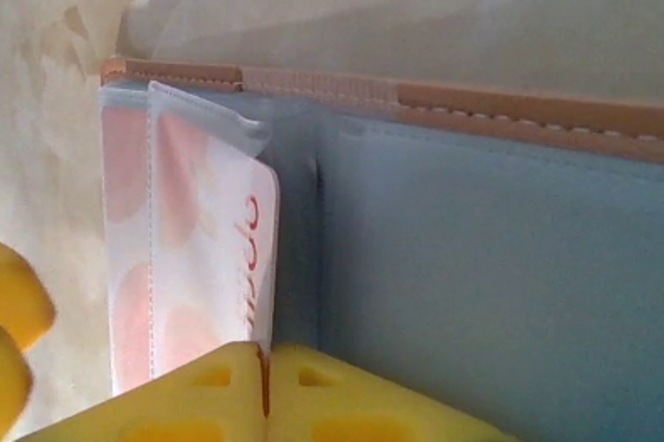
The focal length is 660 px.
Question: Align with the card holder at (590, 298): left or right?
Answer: Right

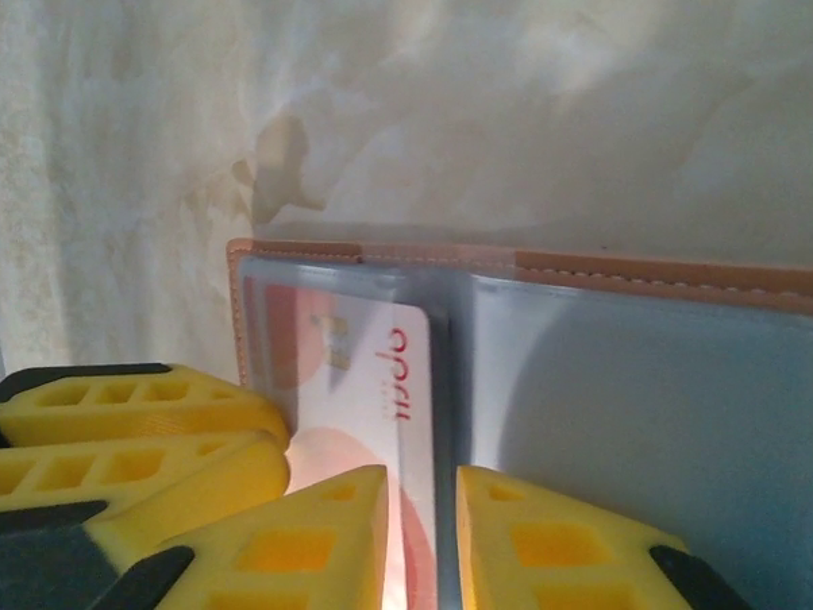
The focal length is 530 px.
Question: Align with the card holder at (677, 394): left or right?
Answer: Right

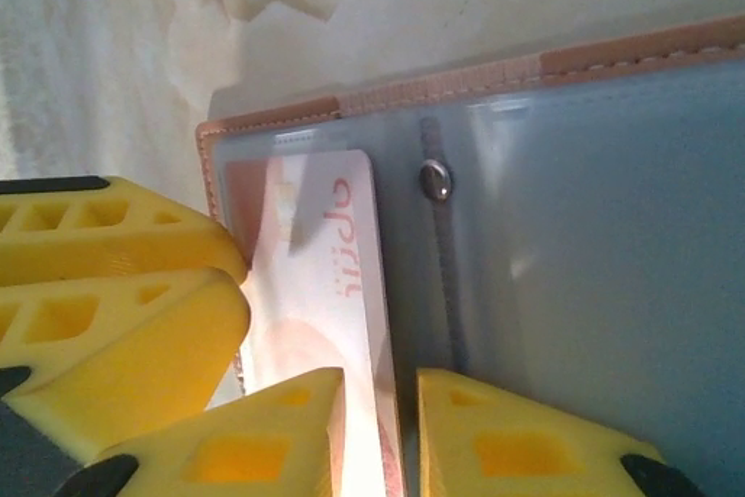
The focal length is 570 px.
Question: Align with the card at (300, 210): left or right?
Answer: Left

